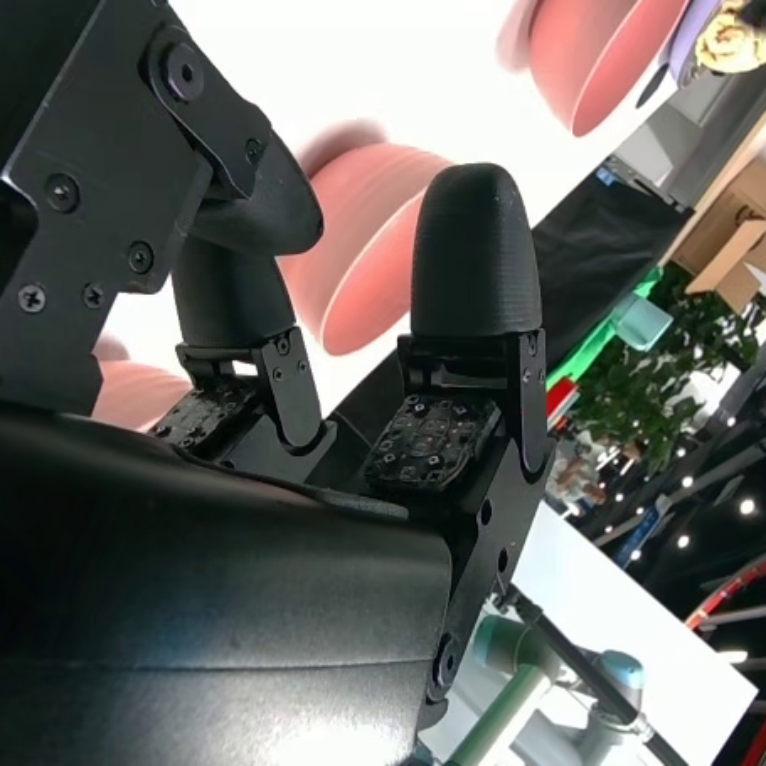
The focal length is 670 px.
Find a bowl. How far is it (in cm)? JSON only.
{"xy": [357, 293], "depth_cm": 42.1}
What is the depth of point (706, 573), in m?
5.421
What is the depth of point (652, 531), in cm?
578.4
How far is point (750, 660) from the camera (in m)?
4.749
